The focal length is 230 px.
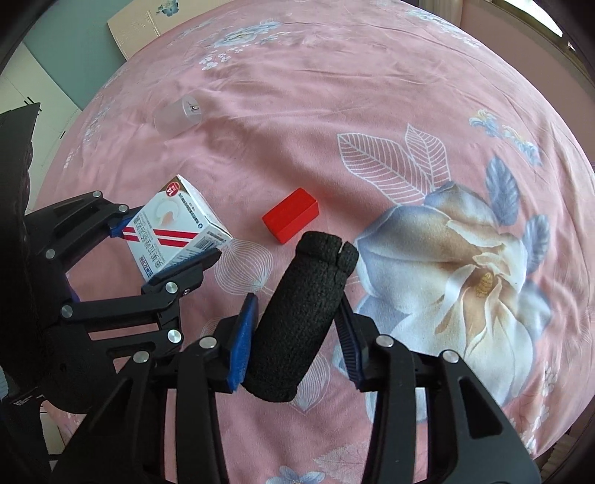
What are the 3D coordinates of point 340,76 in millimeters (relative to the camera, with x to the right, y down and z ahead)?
(61, -224, 241)

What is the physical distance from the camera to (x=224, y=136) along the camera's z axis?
0.237m

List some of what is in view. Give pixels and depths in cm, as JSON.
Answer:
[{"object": "black foam cylinder", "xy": [301, 319], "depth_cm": 9.2}]

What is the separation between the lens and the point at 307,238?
0.349 ft

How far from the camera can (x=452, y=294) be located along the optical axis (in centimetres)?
13.3

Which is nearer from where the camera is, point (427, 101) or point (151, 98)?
point (427, 101)

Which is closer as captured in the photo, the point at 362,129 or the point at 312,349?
the point at 312,349

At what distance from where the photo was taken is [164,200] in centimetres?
12.0

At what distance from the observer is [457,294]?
13.2 centimetres

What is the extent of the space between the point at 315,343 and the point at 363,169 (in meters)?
0.144

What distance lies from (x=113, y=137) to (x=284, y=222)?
0.490 meters

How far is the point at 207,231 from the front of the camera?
0.394ft

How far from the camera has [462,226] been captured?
144 millimetres

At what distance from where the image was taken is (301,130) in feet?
0.680

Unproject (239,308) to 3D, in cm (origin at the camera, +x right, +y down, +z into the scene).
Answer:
(-4.2, 4.8, 16.4)

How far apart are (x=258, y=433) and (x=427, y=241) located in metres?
0.190

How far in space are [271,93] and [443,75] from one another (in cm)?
25.9

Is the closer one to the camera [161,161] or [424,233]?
[424,233]
